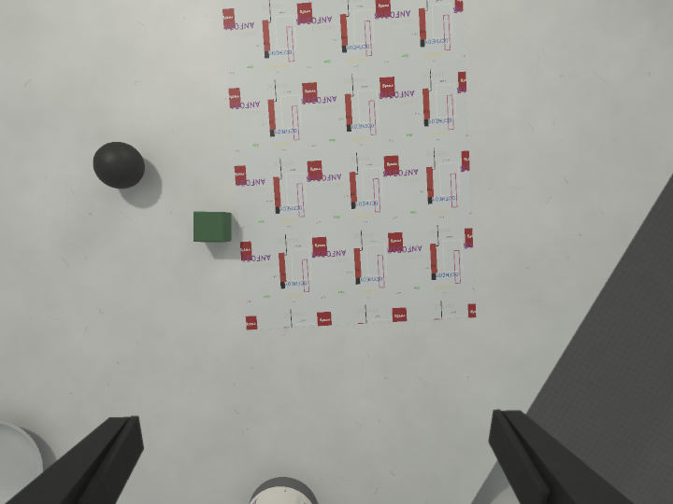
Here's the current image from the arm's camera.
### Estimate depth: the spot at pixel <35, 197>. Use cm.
~38.8 cm

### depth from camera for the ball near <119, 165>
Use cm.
~34.6 cm

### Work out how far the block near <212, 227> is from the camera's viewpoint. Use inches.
~14.1 in

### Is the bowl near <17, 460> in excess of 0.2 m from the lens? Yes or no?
yes

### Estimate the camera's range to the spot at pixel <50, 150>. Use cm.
~38.5 cm

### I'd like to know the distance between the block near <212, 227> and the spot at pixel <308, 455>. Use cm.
~23.0 cm

